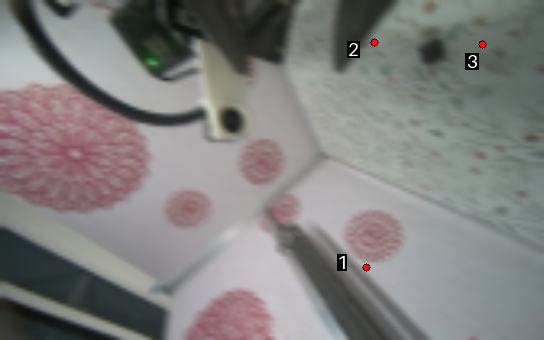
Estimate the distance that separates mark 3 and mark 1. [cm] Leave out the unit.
51
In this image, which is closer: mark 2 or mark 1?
mark 2
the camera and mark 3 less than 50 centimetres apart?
yes
